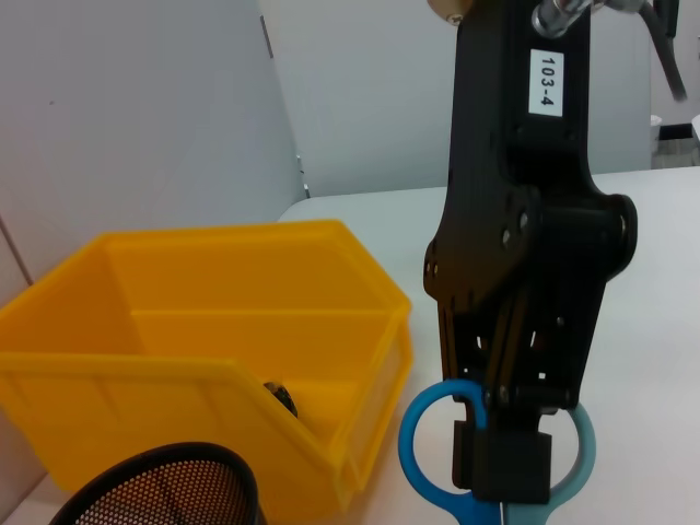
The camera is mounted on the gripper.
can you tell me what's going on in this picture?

a black robot gripper is holding a pair of blue and teal handled scissors over a white table, with a yellow bin and a black mesh cup off to the left.

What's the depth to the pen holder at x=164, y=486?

Approx. 28.0 centimetres.

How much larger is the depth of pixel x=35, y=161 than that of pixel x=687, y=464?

Approx. 10.5 centimetres.

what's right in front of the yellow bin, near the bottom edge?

a black mesh cup is in front of the yellow bin.

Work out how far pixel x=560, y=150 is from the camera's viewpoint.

Approx. 19.9 centimetres.

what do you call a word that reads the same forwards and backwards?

it's called a palindrome.

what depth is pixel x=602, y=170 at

Approx. 74.3 centimetres.

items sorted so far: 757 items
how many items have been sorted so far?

757 items have been sorted so far.

